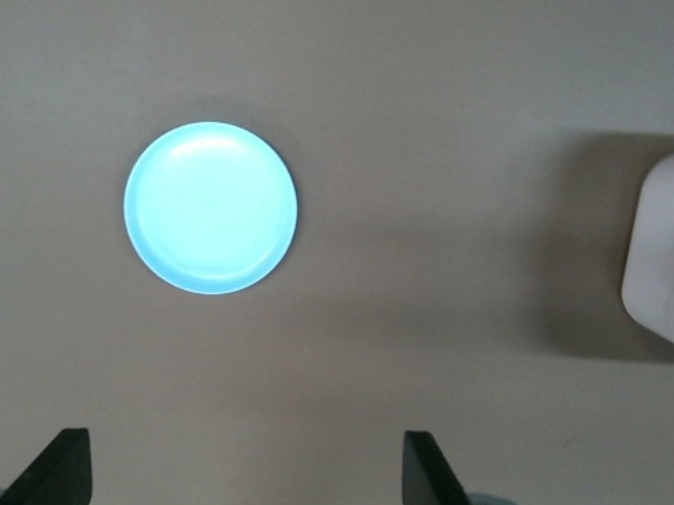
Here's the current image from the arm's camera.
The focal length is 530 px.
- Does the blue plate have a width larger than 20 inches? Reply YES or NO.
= NO
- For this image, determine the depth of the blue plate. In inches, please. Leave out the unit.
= 23.1
